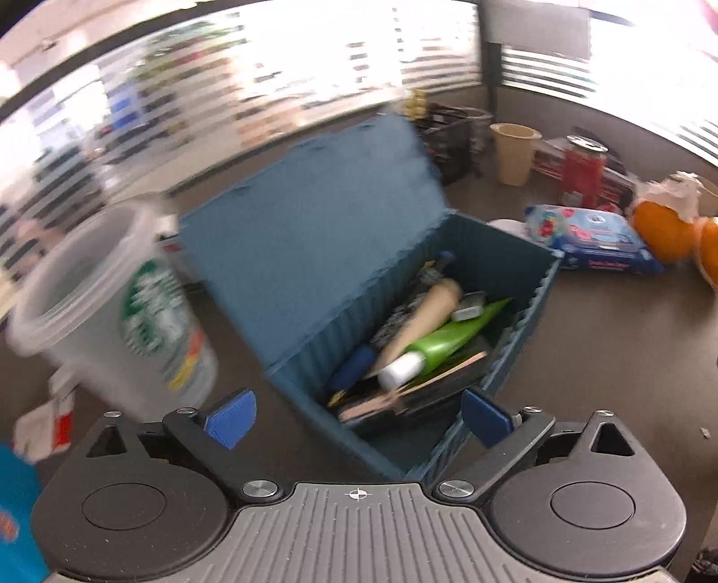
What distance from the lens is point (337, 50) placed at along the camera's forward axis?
37.7cm

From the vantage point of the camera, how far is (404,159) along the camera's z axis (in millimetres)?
250

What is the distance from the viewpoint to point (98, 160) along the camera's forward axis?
26.4cm

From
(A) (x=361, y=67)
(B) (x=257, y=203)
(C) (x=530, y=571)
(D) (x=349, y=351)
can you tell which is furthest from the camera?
(A) (x=361, y=67)

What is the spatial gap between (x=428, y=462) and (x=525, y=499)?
107mm

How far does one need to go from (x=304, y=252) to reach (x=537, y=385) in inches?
8.86

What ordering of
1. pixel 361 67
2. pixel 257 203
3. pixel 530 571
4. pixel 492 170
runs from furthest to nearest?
pixel 492 170 → pixel 361 67 → pixel 257 203 → pixel 530 571

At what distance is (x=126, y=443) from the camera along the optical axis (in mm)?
65

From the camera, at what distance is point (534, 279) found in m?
0.26

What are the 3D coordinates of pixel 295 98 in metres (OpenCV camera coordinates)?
(-0.090, -0.291, 0.388)

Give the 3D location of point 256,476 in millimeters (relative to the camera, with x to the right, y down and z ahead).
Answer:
(-22, 36, 62)

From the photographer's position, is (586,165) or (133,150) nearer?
(133,150)

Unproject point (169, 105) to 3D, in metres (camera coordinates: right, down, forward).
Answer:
(-0.224, -0.240, 0.289)

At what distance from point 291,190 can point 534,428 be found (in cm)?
18.1

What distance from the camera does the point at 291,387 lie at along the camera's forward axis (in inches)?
7.45

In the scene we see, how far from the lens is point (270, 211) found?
187 mm

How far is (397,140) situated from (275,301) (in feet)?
0.53

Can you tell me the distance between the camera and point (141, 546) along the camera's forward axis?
0.112ft

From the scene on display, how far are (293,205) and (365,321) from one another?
103 millimetres

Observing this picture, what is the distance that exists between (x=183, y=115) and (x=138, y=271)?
9.59 inches

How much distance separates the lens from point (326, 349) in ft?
0.76

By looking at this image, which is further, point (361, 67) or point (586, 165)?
point (361, 67)

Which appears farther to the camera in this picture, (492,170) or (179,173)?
(492,170)
